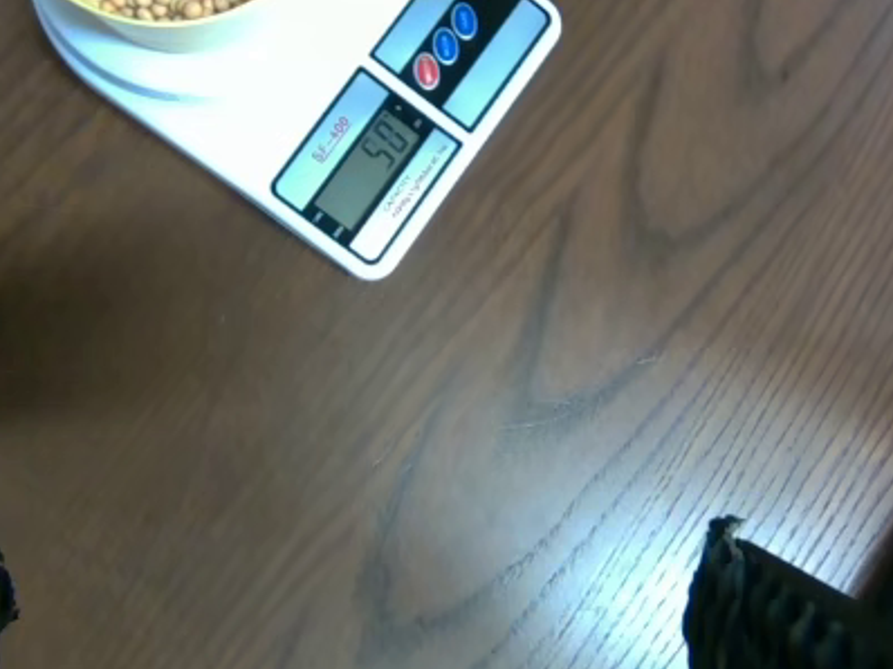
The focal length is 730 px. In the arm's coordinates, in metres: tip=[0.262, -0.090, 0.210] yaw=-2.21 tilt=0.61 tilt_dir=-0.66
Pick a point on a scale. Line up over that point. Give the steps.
Scale: pixel (393, 131)
Where the gripper would land: (341, 478)
Error right in the picture ≈ 0.020 m
Error up in the picture ≈ 0.147 m
Picture right, in the arm's axes = (cos(yaw), sin(yaw)) = (cos(-2.21), sin(-2.21)) = (-0.597, -0.803)
Picture up, in the arm's axes = (-sin(yaw), cos(yaw)) = (0.803, -0.597)
Move = error right × picture right + error up × picture up = 0.020 × (-0.597, -0.803) + 0.147 × (0.803, -0.597) = (0.106, -0.104) m
New position = tip + move = (0.262, -0.090) + (0.106, -0.104) = (0.368, -0.194) m
Distance to move = √(0.106² + (-0.104)²) = 0.148 m
Lined up before the move (within 0.02 m)? 0.148 ≥ 0.02, so no
